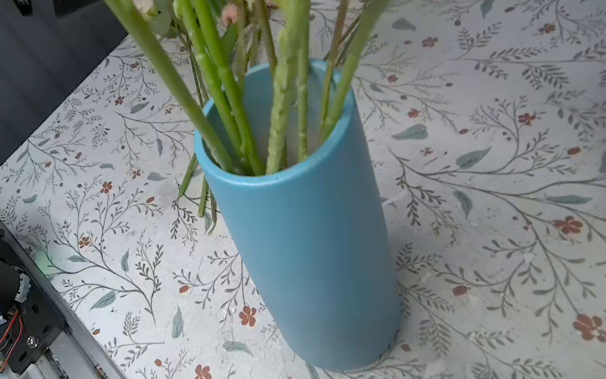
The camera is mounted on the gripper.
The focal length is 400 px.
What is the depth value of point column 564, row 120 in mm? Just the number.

398

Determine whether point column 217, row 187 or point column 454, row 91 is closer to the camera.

point column 217, row 187

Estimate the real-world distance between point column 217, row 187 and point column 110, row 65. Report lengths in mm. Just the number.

615

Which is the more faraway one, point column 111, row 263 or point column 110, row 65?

point column 110, row 65

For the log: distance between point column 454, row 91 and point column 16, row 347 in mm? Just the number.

530

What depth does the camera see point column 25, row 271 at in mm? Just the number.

445

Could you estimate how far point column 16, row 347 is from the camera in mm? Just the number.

382

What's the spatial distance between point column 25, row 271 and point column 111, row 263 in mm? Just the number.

128

